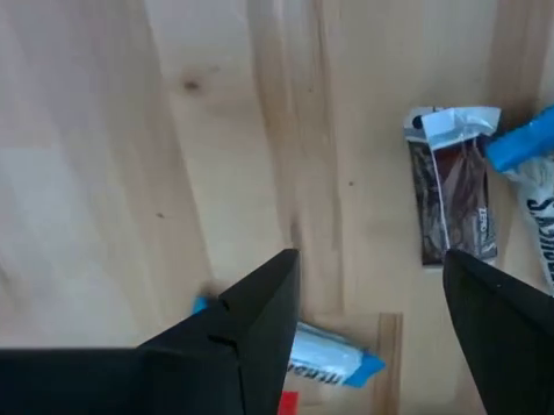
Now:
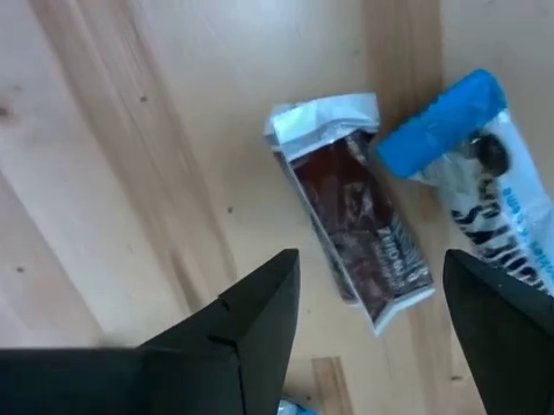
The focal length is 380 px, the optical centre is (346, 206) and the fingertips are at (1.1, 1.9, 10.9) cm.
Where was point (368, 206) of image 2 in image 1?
[475, 190]
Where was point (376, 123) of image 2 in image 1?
[494, 130]
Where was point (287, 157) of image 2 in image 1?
[431, 147]
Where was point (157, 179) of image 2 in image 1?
[300, 152]
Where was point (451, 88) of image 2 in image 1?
[546, 110]
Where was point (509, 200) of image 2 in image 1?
out of view
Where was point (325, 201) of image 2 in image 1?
[447, 184]
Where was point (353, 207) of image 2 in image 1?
[465, 189]
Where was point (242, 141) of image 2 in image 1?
[377, 130]
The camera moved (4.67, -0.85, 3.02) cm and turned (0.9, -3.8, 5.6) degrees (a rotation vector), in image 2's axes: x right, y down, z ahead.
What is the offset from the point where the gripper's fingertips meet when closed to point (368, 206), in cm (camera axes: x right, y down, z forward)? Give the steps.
In image 1: (475, 190)
Lens distortion: small
Without the rotation = (475, 190) rotated by (-0.9, 3.8, -5.6) degrees = (502, 182)
Parallax in x = 502 - 368 = 134 px
Pixels from centre = 502 - 346 = 156 px
Depth = (focal length * move right - pixels from centre * move ahead) / parallax = (380 * 4.67 - 156 * 3.02) / 134 = (1774.6 - 471.12) / 134 = 1303.48 / 134 = 9.7 cm
Right of the camera = (x - centre x) * depth / focal length = (368 - 346) * 9.7 / 380 = 0.6 cm
Down from the camera = (y - centre y) * depth / focal length = (206 - 206) * 9.7 / 380 = 0.0 cm
From the fingertips = (right, down, depth) - fingertips = (0.6, 0.0, 9.7) - (1.1, 1.9, 10.9) = (-0.5, -1.9, -1.2) cm
If I closed now, would that point be between the fingertips? no
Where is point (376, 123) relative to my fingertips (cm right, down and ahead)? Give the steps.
In image 1: (494, 130)
Lens distortion: small
Without the rotation = (494, 130) rotated by (-0.9, 3.8, -5.6) degrees = (515, 118)
Parallax in x = 515 - 376 = 139 px
Pixels from centre = 515 - 346 = 169 px
Depth = (focal length * move right - pixels from centre * move ahead) / parallax = (380 * 4.67 - 169 * 3.02) / 139 = (1774.6 - 510.38) / 139 = 1264.22 / 139 = 9.1 cm
Right of the camera = (x - centre x) * depth / focal length = (376 - 346) * 9.1 / 380 = 0.7 cm
Down from the camera = (y - centre y) * depth / focal length = (123 - 206) * 9.1 / 380 = -2.0 cm
From the fingertips = (right, down, depth) - fingertips = (0.7, -2.0, 9.1) - (1.1, 1.9, 10.9) = (-0.4, -3.9, -1.8) cm
If I closed now, would that point be between the fingertips? no
